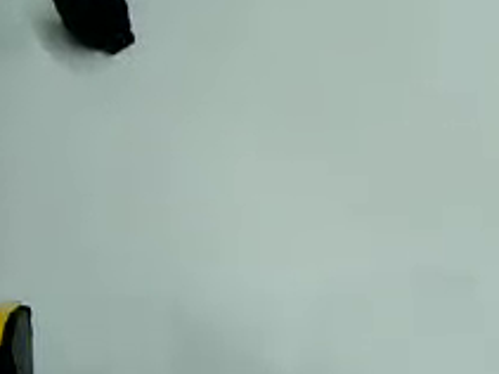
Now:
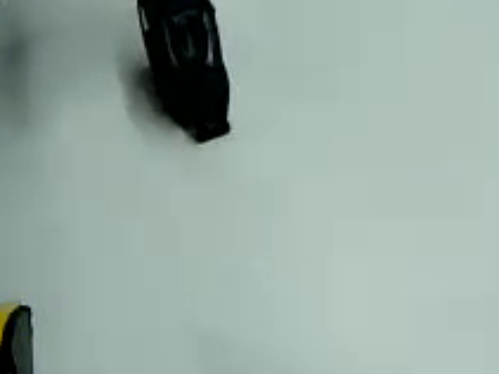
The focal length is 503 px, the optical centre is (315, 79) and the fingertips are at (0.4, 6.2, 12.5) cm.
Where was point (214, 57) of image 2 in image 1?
out of view
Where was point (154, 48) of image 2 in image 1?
out of view
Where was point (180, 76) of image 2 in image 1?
[90, 6]
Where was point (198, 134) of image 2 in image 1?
[111, 47]
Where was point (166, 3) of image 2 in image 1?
out of view
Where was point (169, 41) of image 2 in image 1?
out of view
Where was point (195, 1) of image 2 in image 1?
out of view
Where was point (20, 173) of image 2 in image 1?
out of view
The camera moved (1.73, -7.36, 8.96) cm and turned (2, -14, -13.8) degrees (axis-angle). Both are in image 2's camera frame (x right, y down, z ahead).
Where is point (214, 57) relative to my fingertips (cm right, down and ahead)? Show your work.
In image 1: out of view, so can't triangulate
Depth by eye ≈ 31.5 cm
Right of the camera = (x - centre x) * depth / focal length = (214 - 315) * 31.5 / 503 = -6.3 cm
Down from the camera = (y - centre y) * depth / focal length = (57 - 79) * 31.5 / 503 = -1.4 cm
From the fingertips = (right, down, depth) - fingertips = (-6.3, -1.4, 31.5) - (0.4, 6.2, 12.5) = (-6.7, -7.6, 19.0) cm
Would closing now pinch that exact spot? no
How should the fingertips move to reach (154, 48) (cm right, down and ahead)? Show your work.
In image 1: out of view, so can't triangulate
Depth by eye ≈ 31.9 cm
Right of the camera ≈ -10.5 cm
Down from the camera ≈ -2.0 cm
From the fingertips = (right, down, depth) - fingertips = (-10.5, -2.0, 31.9) - (0.4, 6.2, 12.5) = (-10.9, -8.2, 19.4) cm
Would closing now pinch that exact spot? no
